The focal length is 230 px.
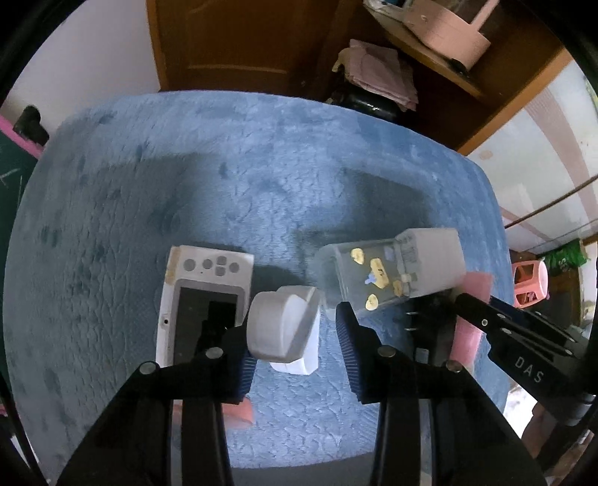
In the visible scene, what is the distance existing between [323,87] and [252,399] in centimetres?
118.8

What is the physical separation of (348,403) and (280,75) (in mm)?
1247

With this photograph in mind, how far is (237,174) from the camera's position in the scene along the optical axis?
0.172 metres

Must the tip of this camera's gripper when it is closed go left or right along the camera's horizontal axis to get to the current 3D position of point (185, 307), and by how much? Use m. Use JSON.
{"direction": "left", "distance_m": 0.067}

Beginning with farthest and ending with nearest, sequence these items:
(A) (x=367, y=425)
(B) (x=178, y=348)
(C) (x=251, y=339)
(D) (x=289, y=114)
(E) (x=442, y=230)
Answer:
1. (D) (x=289, y=114)
2. (E) (x=442, y=230)
3. (A) (x=367, y=425)
4. (B) (x=178, y=348)
5. (C) (x=251, y=339)

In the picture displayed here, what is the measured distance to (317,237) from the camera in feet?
0.562

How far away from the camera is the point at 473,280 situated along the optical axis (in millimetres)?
141

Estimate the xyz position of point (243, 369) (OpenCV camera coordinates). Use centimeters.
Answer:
(-2.0, 4.3, 7.3)

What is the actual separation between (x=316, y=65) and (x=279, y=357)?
118.7cm

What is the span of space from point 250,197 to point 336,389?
0.517ft

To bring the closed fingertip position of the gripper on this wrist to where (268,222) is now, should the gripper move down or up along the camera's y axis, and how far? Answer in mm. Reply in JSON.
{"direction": "up", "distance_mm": 54}

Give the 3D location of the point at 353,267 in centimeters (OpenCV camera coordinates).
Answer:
(3.1, 1.1, 13.2)

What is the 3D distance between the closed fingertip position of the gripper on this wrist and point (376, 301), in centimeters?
4.7

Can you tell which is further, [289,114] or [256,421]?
[289,114]

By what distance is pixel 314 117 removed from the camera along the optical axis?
206 millimetres

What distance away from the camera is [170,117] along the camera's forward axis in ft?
0.574

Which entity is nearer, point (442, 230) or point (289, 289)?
point (289, 289)

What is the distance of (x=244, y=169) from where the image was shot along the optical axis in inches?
6.88

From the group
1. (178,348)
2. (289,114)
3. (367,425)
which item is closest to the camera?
(178,348)

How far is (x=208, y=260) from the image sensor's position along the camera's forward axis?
0.437ft

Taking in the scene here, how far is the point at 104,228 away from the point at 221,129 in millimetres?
135

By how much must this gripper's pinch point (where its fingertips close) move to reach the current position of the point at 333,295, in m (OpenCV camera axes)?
(0.020, -0.007, 0.004)

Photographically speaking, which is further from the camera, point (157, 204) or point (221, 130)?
point (221, 130)

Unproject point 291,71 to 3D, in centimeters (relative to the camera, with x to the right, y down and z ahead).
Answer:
(-4.2, -87.2, 87.9)

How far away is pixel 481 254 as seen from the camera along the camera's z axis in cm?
20.8

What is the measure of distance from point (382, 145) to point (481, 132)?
1.525 feet

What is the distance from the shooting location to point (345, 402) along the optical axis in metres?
0.141
